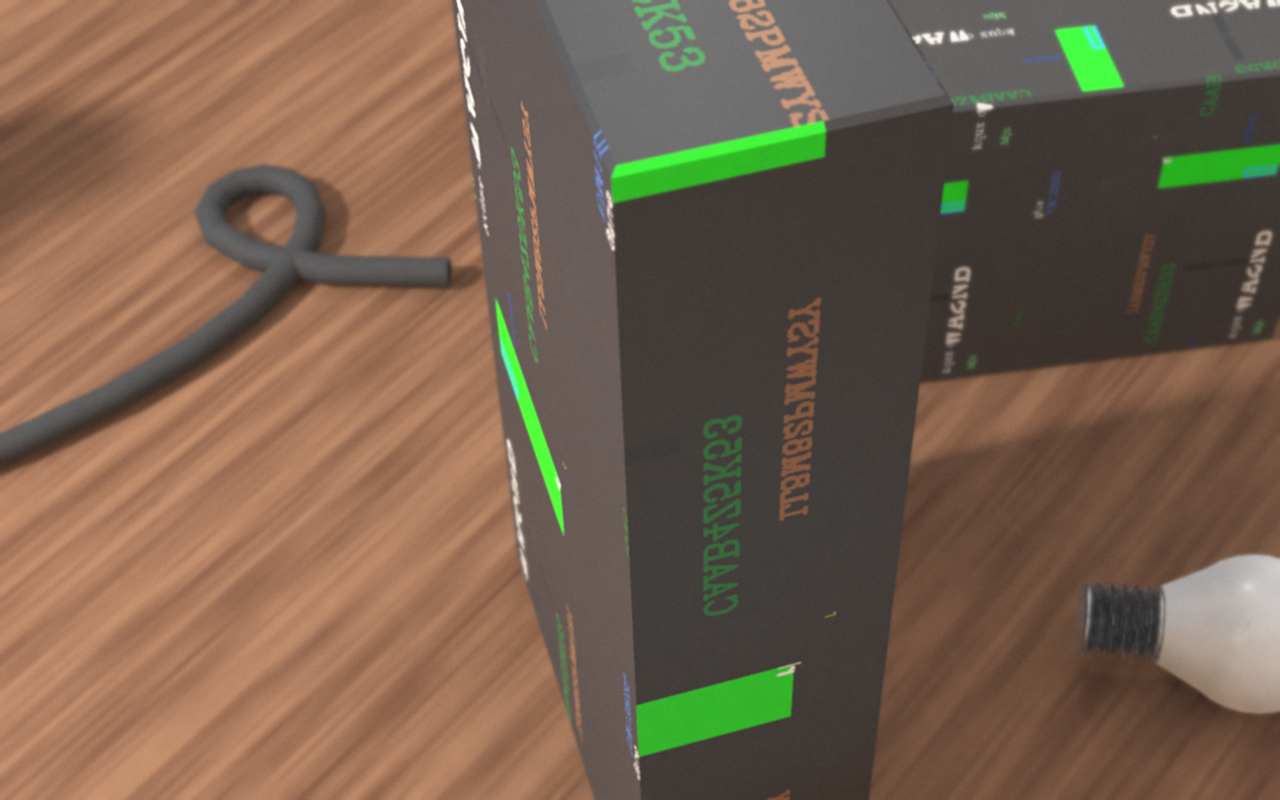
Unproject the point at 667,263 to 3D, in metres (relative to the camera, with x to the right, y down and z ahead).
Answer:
(0.003, -0.014, 0.208)

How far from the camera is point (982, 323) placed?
0.405 meters

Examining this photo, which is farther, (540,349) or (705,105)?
(540,349)

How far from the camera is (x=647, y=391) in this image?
0.727 ft

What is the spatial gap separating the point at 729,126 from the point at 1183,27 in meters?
0.202

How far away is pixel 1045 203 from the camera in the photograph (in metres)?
0.382

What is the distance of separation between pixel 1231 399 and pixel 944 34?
4.04 inches

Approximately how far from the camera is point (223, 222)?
0.446 m

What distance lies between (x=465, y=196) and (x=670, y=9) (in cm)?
25.0

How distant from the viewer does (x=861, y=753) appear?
0.296m

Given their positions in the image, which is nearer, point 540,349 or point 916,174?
point 916,174

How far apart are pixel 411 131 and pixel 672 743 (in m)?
0.234

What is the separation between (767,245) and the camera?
0.210 meters

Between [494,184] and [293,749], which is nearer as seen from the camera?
[494,184]

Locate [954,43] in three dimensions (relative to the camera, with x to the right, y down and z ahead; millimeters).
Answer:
(59, -67, 372)

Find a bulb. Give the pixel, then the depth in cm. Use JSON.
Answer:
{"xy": [1197, 629], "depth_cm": 34.8}

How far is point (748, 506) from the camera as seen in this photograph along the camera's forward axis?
24.3 centimetres

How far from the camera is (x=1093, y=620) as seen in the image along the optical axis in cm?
35.4
